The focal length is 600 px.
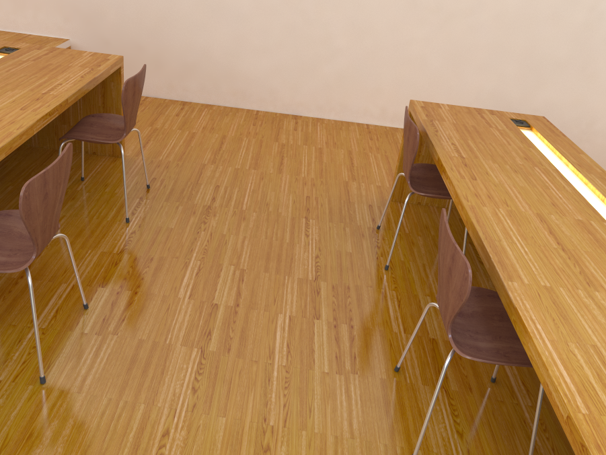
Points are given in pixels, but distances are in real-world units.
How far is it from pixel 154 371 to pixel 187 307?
382mm

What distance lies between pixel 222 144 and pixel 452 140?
1780 millimetres

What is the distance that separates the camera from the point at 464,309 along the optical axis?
1.94 metres

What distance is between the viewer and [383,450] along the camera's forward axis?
1865mm

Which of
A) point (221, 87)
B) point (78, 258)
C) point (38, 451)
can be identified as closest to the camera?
point (38, 451)

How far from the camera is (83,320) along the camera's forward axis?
2.23 m

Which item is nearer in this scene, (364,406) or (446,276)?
(446,276)

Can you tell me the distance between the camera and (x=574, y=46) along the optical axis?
451 cm

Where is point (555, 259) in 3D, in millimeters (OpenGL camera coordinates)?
(772, -97, -1825)

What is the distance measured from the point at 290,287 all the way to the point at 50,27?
3.21 m

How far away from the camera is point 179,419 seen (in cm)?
187

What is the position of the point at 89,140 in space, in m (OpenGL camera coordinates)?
(-0.98, 0.40, -2.74)

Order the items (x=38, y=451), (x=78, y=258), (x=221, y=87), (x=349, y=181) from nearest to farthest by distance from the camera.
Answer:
(x=38, y=451)
(x=78, y=258)
(x=349, y=181)
(x=221, y=87)

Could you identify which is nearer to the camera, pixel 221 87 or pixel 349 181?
pixel 349 181

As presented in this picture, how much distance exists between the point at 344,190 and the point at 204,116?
1456mm

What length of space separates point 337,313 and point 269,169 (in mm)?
1499

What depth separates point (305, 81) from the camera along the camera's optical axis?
4.67m

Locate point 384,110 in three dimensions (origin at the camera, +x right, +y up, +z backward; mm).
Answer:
(651, 939, -4763)

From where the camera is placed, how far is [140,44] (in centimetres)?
456

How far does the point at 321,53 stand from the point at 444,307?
10.5 ft

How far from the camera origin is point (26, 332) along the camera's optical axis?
2.14 meters

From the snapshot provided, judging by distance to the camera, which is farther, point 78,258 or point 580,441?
point 78,258

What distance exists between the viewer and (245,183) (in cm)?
350
